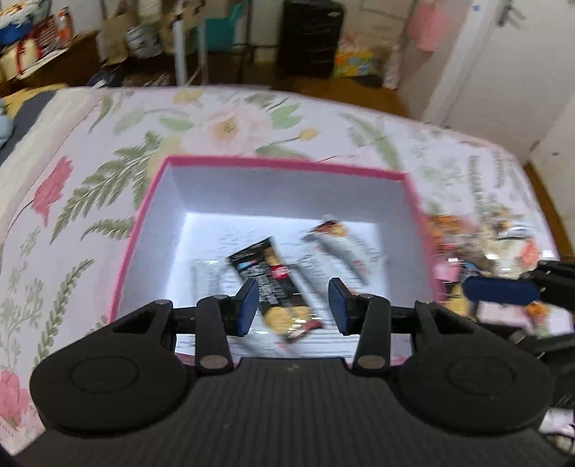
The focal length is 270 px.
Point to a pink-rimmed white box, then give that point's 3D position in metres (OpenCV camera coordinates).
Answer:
(283,166), at (-0.008, -0.062, 0.288)

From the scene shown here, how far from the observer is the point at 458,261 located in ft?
1.18

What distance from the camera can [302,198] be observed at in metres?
0.33

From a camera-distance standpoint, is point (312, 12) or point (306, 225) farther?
point (312, 12)

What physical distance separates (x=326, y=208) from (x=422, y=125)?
420 millimetres

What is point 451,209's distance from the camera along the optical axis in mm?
418

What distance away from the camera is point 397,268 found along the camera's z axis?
0.30 m

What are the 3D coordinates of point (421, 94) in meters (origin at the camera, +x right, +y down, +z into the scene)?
(0.756, -0.752, 1.304)

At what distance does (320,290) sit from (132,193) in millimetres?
309

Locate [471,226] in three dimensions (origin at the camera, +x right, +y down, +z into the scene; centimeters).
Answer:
(32.3, 0.5, 40.3)

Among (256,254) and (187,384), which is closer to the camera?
(187,384)

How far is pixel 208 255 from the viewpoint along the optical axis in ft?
1.07

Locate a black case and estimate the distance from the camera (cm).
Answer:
(311, 38), 127.1 cm

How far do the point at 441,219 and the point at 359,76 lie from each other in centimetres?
159.0

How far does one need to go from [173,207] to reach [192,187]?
3.4 cm

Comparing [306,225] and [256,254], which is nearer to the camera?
[256,254]

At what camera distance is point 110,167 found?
0.39 metres

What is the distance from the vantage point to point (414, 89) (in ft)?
4.49

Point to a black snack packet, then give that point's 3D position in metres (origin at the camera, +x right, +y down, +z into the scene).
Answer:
(272, 284), at (-0.021, 0.069, 0.301)

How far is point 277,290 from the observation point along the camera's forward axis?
29.7cm
